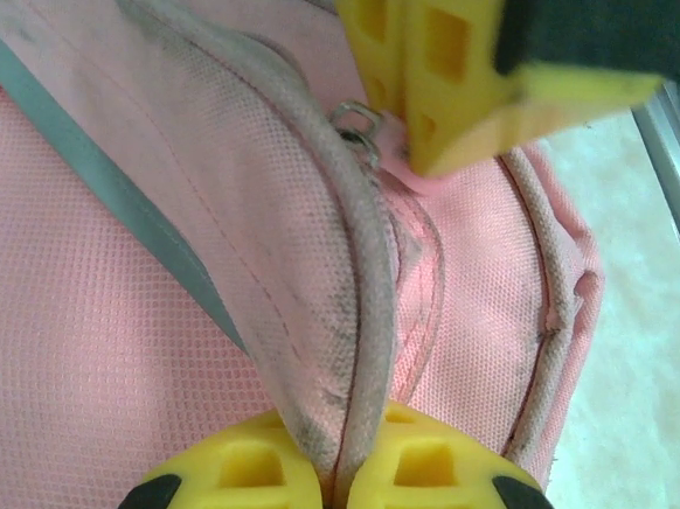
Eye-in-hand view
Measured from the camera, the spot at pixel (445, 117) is 74 mm away.
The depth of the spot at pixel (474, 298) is 99 mm.
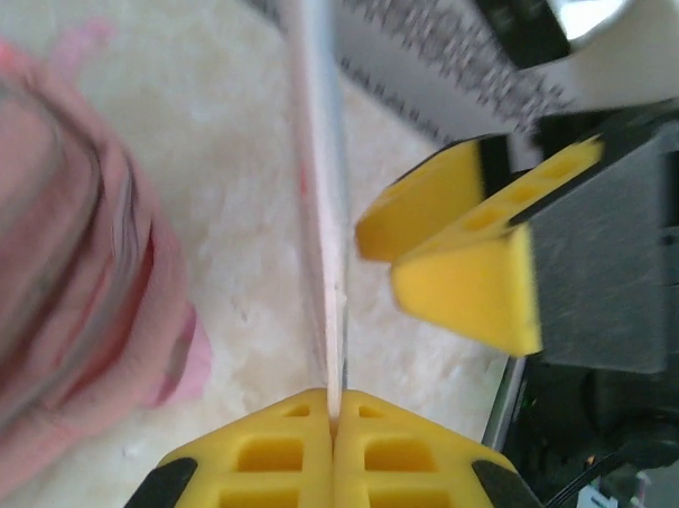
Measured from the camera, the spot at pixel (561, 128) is 156 mm away.
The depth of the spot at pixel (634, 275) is 104 mm.
